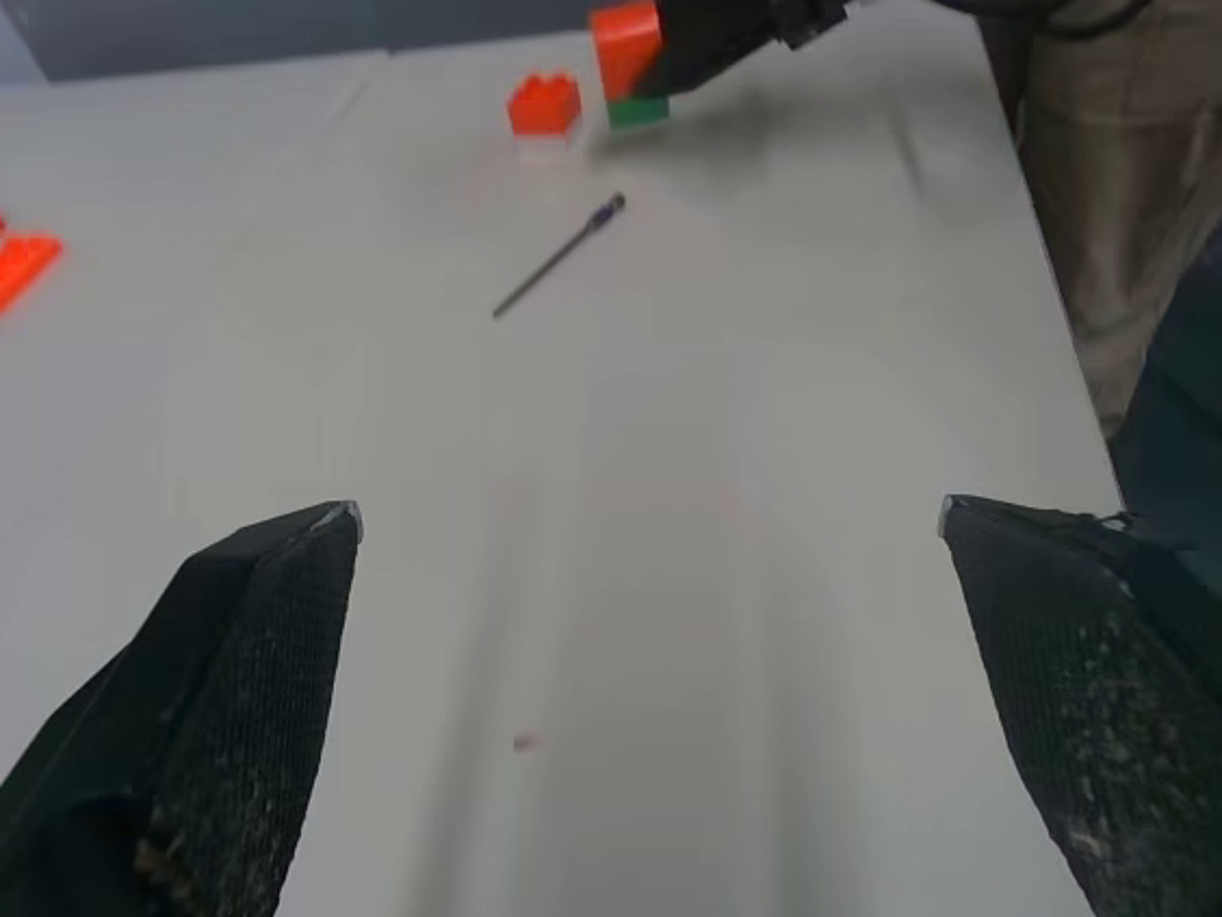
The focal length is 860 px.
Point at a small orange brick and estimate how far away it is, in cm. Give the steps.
Location: (544, 105)
Edges: (508, 105), (581, 105)
Size in the image = 581 − 508 = 73 px
Physical size ≈ 4.3 cm
Depth = focal length × physical size / size in the image = 860 × 4.3 / 73 = 50.7 cm
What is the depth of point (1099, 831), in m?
0.073
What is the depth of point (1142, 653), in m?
0.066
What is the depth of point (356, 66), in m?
0.657
